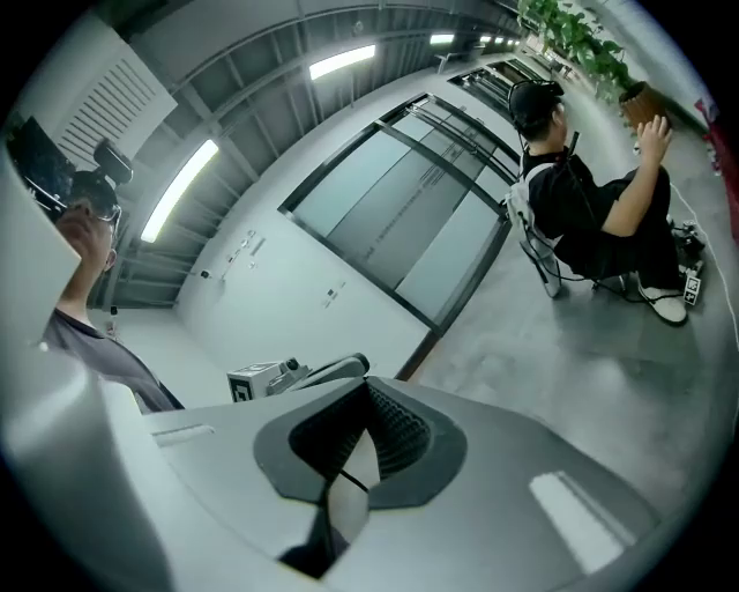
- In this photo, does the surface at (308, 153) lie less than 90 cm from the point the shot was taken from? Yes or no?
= No
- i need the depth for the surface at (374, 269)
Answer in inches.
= 91.1
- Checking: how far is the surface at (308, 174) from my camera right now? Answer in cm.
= 218.1
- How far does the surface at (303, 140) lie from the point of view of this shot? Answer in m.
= 2.172
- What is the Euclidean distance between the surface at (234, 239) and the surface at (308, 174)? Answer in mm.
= 1452
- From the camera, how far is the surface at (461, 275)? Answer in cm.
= 225.3
